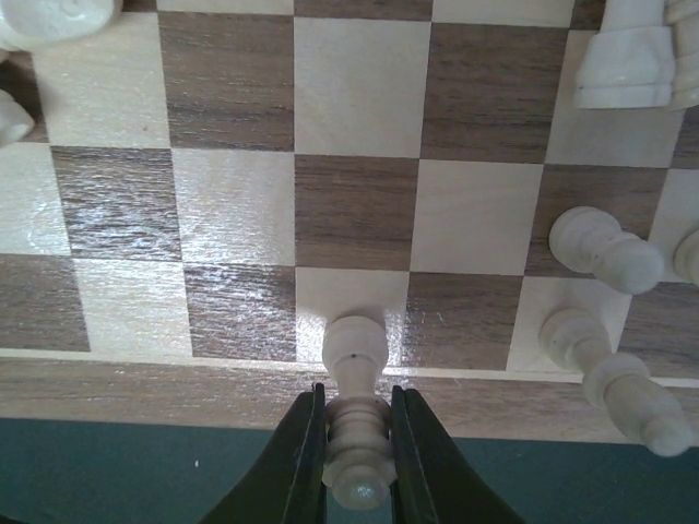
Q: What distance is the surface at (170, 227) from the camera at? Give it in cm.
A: Roughly 11.2 centimetres from the viewpoint.
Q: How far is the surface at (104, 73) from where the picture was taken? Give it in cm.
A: Its depth is about 9.9 centimetres.
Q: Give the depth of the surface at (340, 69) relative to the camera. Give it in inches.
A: Approximately 3.8 inches.
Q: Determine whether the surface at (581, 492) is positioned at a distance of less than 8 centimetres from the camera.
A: No.
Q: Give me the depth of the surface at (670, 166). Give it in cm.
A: Approximately 10.3 centimetres.
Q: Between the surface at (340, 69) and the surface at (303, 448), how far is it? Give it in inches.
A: Around 3.1 inches.
